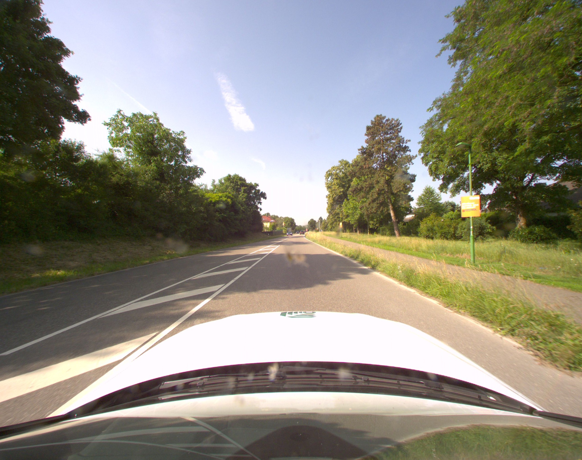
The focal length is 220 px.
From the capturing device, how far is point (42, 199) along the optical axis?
12.5 m

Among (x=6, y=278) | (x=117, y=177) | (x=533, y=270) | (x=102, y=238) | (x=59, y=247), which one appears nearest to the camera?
(x=533, y=270)

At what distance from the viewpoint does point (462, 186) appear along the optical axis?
19.5 m

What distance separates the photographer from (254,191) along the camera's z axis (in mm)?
48241

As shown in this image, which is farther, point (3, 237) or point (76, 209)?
point (76, 209)

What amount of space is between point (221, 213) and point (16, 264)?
69.5ft

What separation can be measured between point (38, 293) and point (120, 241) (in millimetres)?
10367

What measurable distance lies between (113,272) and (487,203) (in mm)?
28197

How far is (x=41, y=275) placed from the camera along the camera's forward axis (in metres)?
8.55

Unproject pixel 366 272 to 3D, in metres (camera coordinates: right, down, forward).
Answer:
(2.58, 1.55, 7.91)

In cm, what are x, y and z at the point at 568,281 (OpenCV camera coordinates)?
(750, 143, 598)

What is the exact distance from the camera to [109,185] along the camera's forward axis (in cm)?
1580

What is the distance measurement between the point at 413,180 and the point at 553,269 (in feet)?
80.6

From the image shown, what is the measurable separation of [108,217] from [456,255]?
23423mm

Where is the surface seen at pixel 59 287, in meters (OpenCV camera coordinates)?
(-7.46, 1.83, 6.89)

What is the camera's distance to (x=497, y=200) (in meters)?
19.5

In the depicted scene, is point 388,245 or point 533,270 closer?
point 533,270

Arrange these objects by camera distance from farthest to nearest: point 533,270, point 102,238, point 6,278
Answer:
point 102,238
point 6,278
point 533,270

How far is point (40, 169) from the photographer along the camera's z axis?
1277 centimetres

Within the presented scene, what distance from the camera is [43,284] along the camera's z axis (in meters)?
7.13

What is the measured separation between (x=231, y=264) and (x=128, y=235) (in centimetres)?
1173

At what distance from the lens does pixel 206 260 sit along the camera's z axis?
478 inches

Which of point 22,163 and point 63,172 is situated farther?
point 63,172
